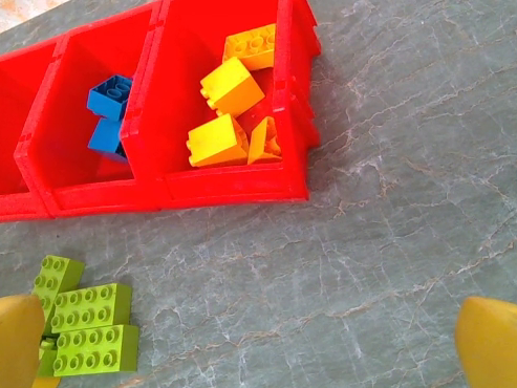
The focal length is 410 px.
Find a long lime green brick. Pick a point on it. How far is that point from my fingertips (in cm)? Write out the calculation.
Where the fingertips would meet: pixel (251, 316), depth ~ 9.3 cm
Long lime green brick: pixel (106, 349), depth ~ 29.7 cm
Ahead = object depth - fingertip depth = 29.7 - 9.3 = 20.4 cm
Right of the fingertips ~ -10.5 cm
Down from the fingertips ~ 10.2 cm
Straight-line distance = sqrt(ahead**2 + right**2 + down**2) = sqrt(20.4**2 + (-10.5)**2 + 10.2**2) = 25.1 cm
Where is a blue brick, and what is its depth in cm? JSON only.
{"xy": [106, 100], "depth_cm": 36.0}
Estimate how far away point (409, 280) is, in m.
0.248
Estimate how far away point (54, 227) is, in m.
0.410
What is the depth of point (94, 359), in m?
0.295
